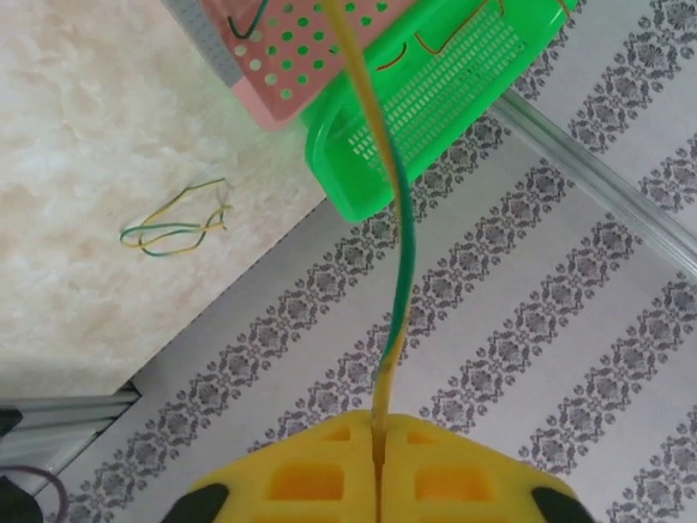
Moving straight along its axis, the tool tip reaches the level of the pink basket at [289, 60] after 27 centimeters.
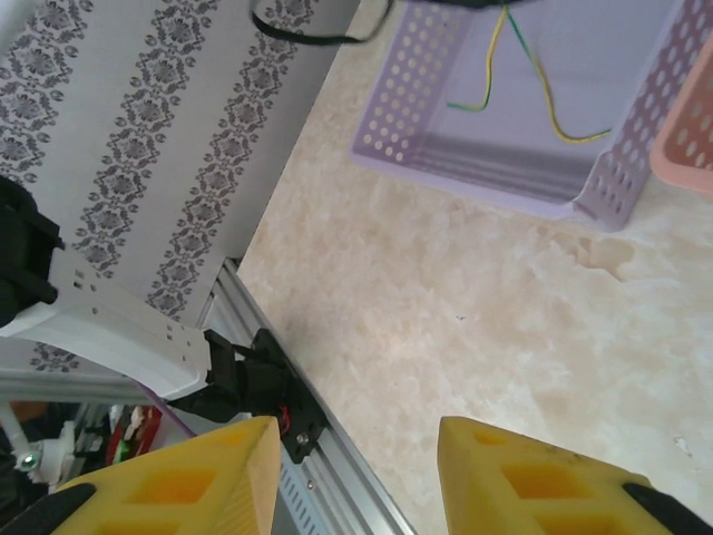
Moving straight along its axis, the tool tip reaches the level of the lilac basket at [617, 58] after 31 centimeters.
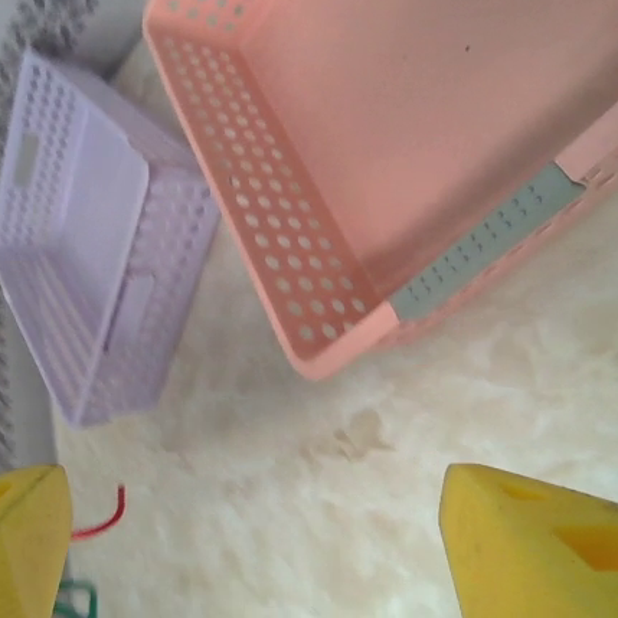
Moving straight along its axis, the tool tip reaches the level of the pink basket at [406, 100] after 26 centimeters.
